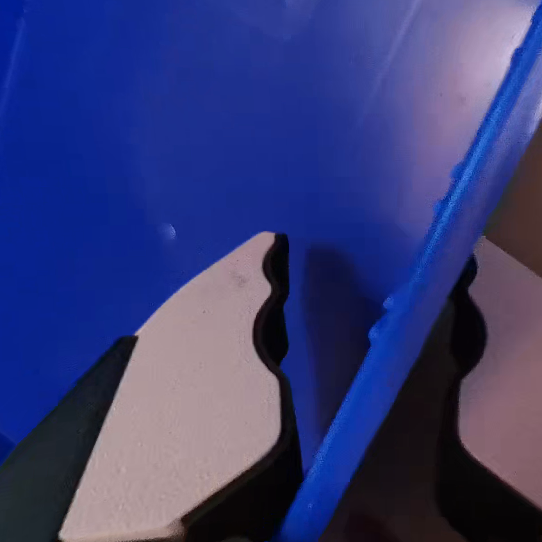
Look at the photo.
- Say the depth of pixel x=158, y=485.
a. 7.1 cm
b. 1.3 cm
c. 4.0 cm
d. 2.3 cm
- a
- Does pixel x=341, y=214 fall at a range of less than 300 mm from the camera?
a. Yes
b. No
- a
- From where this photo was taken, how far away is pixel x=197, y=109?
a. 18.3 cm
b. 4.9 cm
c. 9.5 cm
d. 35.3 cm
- a
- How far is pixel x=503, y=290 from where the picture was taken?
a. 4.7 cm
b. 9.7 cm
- b
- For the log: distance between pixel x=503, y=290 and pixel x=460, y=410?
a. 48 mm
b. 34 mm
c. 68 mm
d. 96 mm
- b
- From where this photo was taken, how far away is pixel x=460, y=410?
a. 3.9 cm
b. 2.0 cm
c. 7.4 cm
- c
